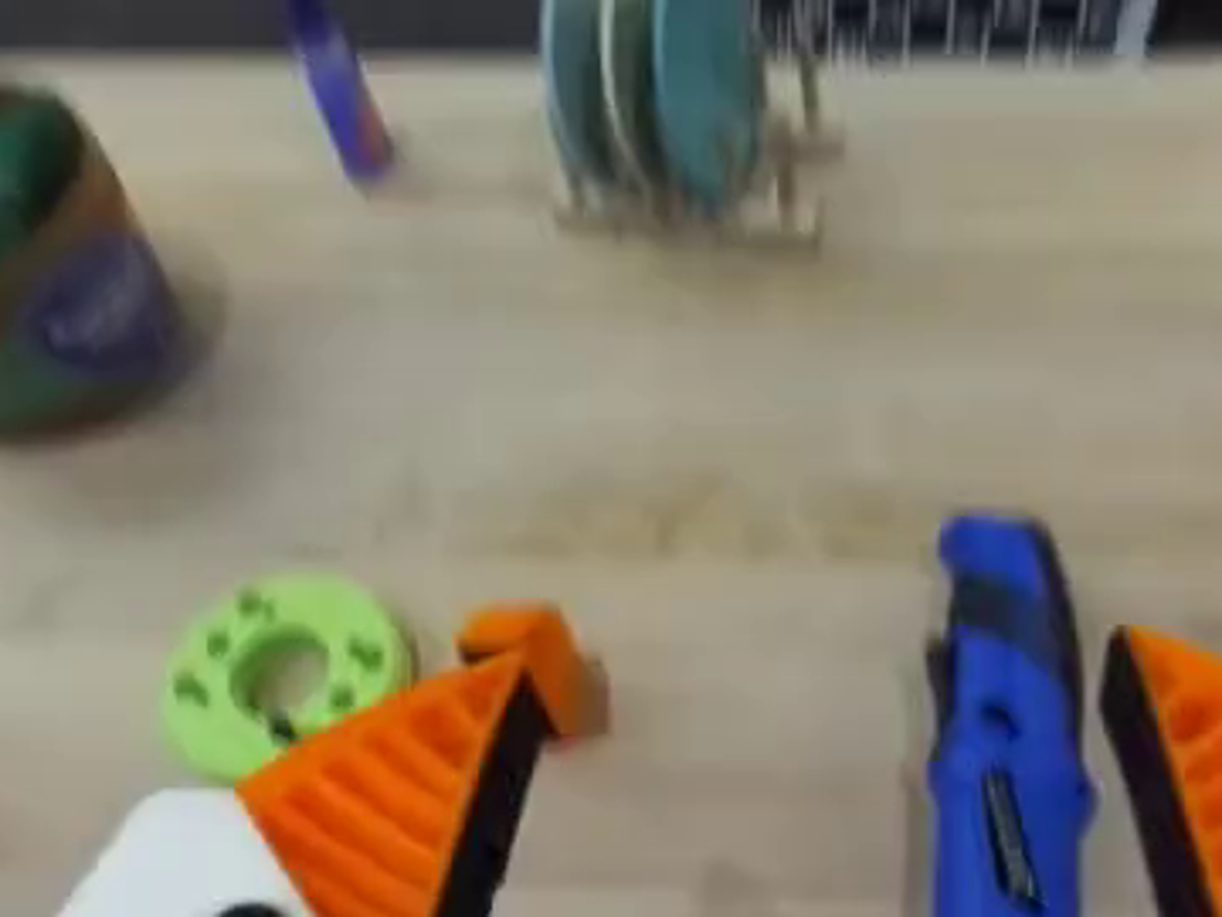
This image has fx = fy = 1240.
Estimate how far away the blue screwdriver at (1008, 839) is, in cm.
41.0
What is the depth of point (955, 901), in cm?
39.2
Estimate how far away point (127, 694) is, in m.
0.49
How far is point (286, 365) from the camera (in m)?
0.57
